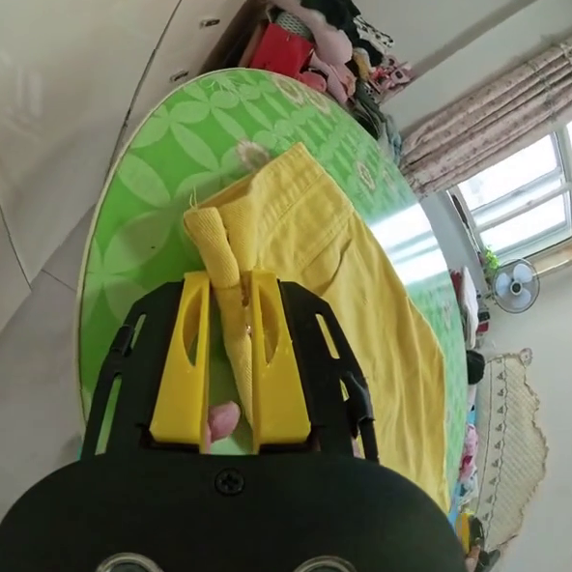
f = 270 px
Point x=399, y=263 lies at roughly 56 centimetres from the camera.
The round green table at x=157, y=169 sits 20 centimetres from the camera.
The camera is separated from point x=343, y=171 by 49 centimetres.
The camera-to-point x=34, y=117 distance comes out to 23 centimetres.
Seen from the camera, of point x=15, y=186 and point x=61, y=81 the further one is point x=15, y=186.
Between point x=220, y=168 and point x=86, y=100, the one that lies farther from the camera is point x=86, y=100.
